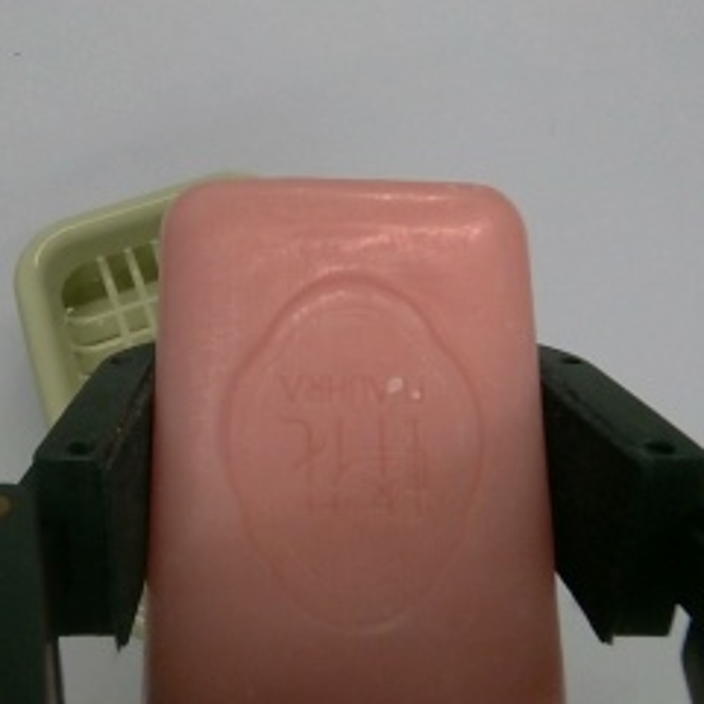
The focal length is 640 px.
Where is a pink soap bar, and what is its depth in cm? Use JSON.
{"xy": [353, 564], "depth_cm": 7.1}
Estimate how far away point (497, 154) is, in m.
0.238
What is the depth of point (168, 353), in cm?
7.8
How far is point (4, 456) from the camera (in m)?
0.192
